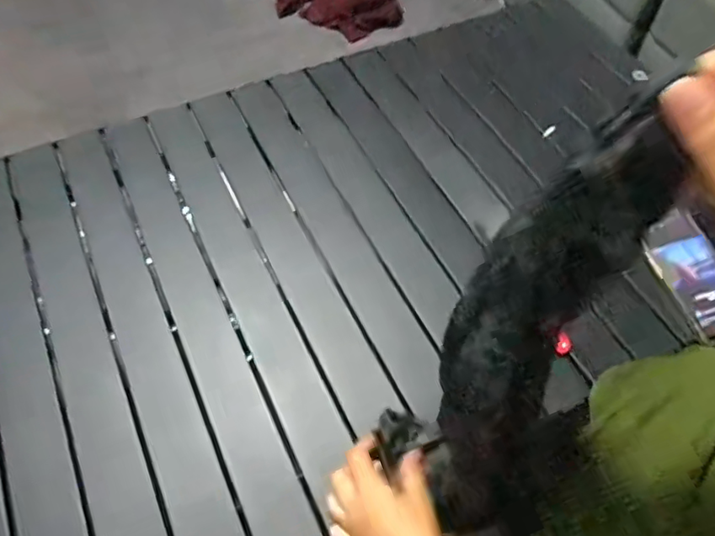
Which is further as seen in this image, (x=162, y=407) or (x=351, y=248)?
(x=351, y=248)

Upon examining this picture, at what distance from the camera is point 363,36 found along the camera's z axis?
1.576 metres

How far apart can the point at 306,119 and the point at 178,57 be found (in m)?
1.543

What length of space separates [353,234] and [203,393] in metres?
0.243

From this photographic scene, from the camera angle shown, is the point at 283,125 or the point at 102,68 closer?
the point at 283,125

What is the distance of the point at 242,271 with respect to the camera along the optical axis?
611 millimetres

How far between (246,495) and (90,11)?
78.60 inches

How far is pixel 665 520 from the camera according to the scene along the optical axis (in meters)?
0.371

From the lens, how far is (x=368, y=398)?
536 millimetres

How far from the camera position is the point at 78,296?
1.953 feet

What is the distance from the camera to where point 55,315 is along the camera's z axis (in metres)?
0.579

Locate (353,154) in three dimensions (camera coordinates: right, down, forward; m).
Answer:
(-0.005, -0.150, 0.728)

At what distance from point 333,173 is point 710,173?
54.2 centimetres

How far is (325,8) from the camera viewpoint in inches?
60.47

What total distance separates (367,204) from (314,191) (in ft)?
0.229

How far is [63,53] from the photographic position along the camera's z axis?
1982 mm

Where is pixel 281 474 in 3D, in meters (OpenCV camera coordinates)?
(-0.069, 0.188, 0.499)

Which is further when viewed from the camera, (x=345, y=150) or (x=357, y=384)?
(x=345, y=150)

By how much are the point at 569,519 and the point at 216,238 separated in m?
0.458

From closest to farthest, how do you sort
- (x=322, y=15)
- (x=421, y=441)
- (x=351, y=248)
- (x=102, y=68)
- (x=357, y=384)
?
1. (x=421, y=441)
2. (x=357, y=384)
3. (x=351, y=248)
4. (x=322, y=15)
5. (x=102, y=68)

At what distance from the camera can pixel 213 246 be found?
633 mm

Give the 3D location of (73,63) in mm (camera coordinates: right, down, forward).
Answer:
(-1007, -727, 2005)

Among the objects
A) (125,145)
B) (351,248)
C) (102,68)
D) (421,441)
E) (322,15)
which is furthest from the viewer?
(102,68)
